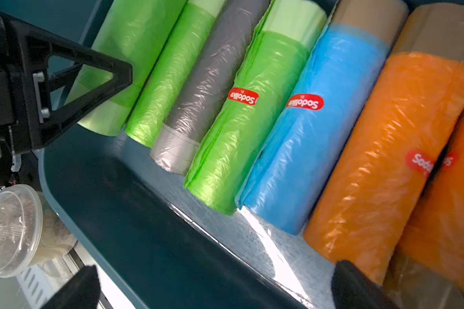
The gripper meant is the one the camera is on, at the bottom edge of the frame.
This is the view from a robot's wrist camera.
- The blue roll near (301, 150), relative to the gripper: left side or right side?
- Right.
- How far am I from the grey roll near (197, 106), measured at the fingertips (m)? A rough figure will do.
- Approx. 0.13 metres.
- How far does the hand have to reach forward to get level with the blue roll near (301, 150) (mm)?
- Approx. 78 millimetres.
